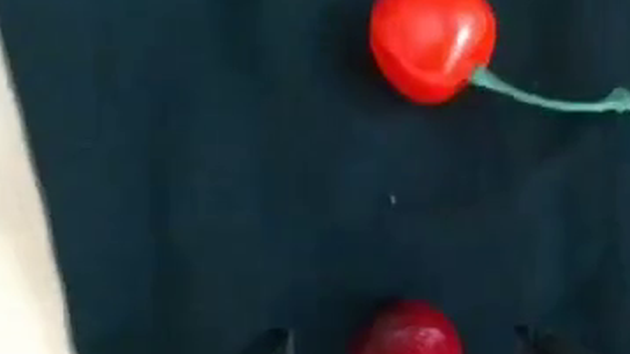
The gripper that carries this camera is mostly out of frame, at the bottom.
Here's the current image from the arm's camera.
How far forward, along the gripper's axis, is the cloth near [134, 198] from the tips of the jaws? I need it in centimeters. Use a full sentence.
The forward offset of the cloth near [134, 198] from the gripper's fingertips along the gripper's axis is 3.3 centimeters.

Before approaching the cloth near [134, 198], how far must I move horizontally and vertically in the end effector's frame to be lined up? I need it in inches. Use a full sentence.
It's 2.5 inches to the left and 0.8 inches up in the gripper's frame.

